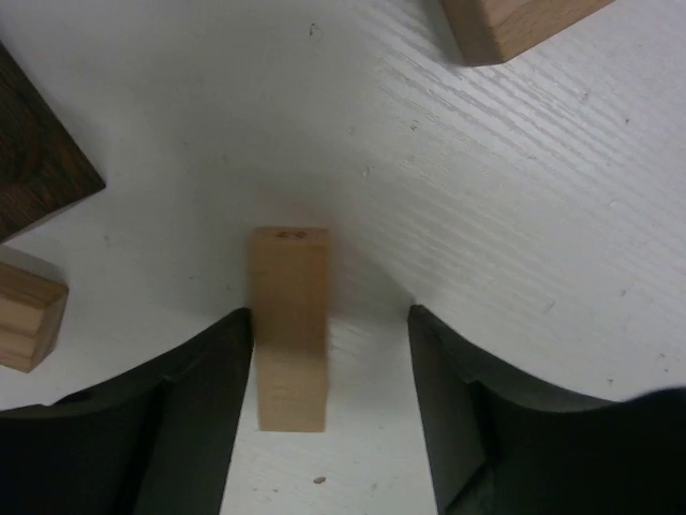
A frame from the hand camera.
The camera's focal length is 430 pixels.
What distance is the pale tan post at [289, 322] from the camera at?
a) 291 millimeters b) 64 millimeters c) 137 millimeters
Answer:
c
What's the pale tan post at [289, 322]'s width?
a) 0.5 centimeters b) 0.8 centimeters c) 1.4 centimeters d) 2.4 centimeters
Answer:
d
